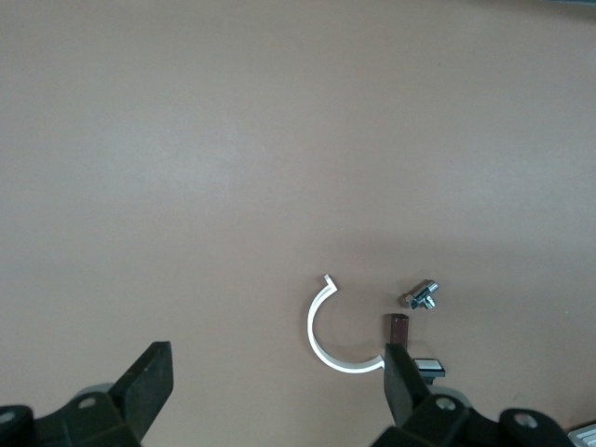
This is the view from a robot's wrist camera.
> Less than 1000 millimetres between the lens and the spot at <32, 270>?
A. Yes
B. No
A. Yes
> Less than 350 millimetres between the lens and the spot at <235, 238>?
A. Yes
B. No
B. No
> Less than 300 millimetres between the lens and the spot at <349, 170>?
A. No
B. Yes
A. No
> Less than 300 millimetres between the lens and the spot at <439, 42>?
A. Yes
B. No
B. No
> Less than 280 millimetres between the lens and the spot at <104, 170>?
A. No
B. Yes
A. No
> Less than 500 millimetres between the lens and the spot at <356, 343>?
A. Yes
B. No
B. No
